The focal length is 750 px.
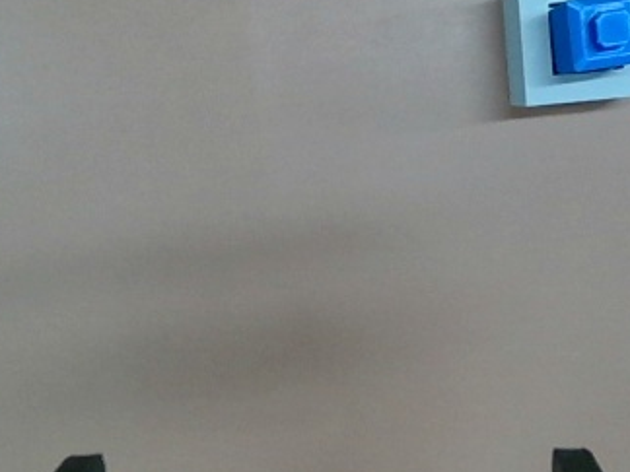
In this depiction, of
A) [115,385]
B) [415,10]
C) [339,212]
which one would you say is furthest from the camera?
[115,385]

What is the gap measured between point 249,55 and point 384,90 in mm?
112

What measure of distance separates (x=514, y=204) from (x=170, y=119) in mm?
292

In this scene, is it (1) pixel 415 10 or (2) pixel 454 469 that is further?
(2) pixel 454 469

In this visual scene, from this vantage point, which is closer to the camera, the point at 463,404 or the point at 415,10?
the point at 415,10

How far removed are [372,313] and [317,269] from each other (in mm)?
60

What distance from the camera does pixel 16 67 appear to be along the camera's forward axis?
630mm

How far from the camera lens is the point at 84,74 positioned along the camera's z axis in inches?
24.60

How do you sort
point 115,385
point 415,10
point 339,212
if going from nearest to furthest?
point 415,10 < point 339,212 < point 115,385

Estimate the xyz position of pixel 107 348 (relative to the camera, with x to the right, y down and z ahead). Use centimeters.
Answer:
(-17.6, 9.6, 66.7)

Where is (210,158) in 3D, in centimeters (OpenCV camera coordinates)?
(-8.5, -6.5, 62.7)

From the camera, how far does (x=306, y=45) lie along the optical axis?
0.600 m

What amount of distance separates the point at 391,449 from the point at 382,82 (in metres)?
0.315

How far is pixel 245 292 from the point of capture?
2.116 feet

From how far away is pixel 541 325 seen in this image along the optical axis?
0.622 metres

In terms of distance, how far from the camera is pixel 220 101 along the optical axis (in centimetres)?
61.7

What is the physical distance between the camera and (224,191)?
24.82 inches

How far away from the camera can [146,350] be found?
664mm

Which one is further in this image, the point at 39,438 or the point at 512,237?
the point at 39,438

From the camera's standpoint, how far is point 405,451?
0.656m

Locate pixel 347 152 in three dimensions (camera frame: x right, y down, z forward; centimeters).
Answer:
(2.7, -6.9, 61.3)

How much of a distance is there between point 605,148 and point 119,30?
0.407 meters

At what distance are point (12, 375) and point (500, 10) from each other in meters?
0.517
